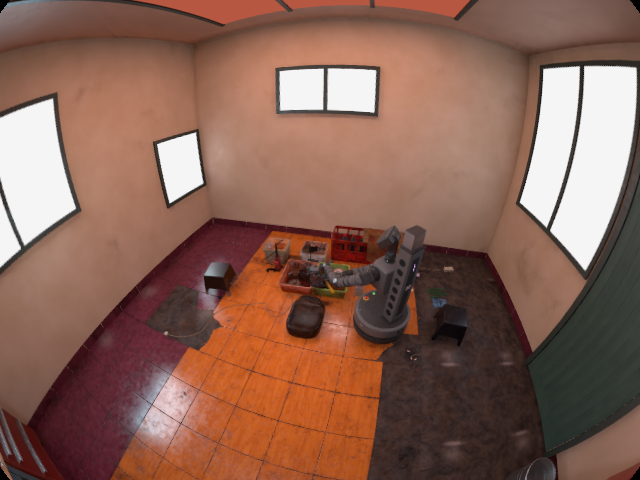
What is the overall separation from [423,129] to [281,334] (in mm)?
2328

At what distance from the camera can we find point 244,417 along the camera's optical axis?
116.1cm

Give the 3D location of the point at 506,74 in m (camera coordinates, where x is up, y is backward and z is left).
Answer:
(1.698, -1.452, -1.913)

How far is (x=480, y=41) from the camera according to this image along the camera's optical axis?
4.468 ft

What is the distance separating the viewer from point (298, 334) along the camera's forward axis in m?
1.719

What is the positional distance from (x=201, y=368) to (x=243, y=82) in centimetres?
283.5

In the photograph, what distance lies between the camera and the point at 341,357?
159.5 centimetres

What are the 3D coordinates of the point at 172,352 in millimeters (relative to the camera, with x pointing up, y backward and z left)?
(-910, -1503, 1193)

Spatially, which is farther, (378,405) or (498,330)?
(498,330)

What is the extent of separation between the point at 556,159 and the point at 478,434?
7.342ft

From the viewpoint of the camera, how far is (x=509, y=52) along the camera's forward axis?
1.300 m

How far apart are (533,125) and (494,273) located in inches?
69.07

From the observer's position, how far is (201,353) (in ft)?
5.061

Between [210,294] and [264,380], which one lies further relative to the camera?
[210,294]

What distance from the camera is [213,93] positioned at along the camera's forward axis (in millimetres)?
2284

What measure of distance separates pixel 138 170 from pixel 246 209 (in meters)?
1.524

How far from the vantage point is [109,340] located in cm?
144.1

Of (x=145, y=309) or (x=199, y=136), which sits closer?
(x=145, y=309)

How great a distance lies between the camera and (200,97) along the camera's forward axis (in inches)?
91.85

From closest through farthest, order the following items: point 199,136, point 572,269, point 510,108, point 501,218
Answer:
1. point 572,269
2. point 510,108
3. point 501,218
4. point 199,136

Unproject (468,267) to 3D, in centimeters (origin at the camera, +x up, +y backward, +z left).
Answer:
(-33.5, -247.5, -180.7)

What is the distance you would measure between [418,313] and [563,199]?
166.4 centimetres

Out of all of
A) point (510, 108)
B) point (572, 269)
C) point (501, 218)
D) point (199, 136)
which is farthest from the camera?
point (199, 136)
